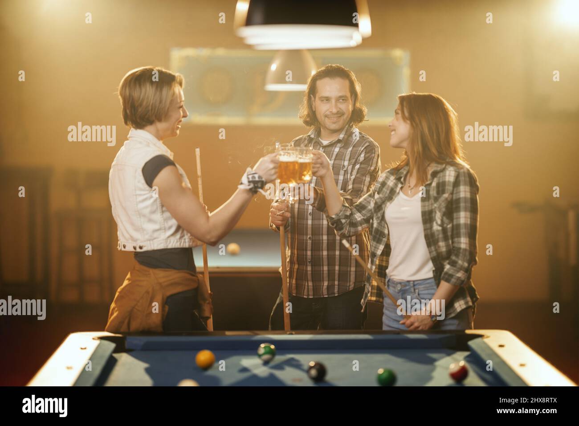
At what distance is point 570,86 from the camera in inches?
214

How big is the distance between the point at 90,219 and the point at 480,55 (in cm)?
385

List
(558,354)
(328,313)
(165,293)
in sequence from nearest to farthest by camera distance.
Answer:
(165,293), (328,313), (558,354)

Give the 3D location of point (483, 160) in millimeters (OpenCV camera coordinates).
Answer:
(1794, -488, 5582)

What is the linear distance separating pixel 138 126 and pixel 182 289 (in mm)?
644

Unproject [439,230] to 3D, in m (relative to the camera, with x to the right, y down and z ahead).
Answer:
(0.59, 0.07, 2.37)

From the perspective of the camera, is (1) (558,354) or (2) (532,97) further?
(2) (532,97)

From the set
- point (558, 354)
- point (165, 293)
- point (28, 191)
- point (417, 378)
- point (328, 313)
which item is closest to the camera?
point (417, 378)

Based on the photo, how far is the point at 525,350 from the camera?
1.95 meters

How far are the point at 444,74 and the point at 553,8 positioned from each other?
113 centimetres

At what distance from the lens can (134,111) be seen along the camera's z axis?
2.29 meters

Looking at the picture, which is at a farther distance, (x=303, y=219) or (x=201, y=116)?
(x=201, y=116)

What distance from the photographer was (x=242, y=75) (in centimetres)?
576

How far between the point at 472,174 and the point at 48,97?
4.31 metres

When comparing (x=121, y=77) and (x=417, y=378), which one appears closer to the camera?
(x=417, y=378)

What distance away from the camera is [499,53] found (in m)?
5.46

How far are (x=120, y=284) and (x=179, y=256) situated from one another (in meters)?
3.42

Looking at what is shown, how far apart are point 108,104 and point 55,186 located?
0.89 m

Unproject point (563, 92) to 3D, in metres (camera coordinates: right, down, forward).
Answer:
(2.48, -1.09, 5.45)

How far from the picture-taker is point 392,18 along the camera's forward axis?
558 centimetres

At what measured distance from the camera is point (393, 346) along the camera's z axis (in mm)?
2066

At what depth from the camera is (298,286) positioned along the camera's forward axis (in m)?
3.10

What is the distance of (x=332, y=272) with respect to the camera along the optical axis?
3.04 metres
